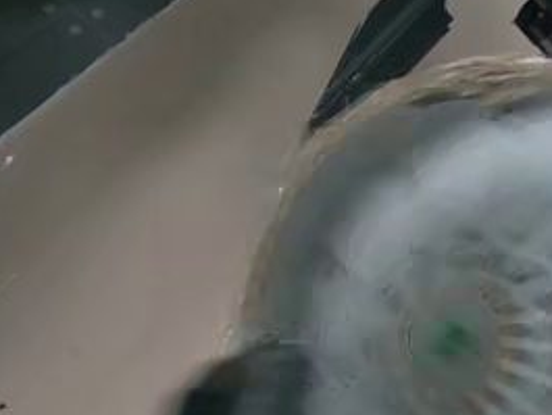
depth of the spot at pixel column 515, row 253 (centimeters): 10.9
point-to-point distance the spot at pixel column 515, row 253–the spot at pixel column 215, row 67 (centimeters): 16.6
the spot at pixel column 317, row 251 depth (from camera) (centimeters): 11.0
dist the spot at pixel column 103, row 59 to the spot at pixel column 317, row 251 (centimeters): 16.0
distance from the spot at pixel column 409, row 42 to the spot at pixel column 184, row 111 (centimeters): 9.2
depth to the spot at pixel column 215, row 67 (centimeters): 26.1
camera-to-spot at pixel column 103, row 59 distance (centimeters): 25.3
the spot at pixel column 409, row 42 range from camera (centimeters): 17.7
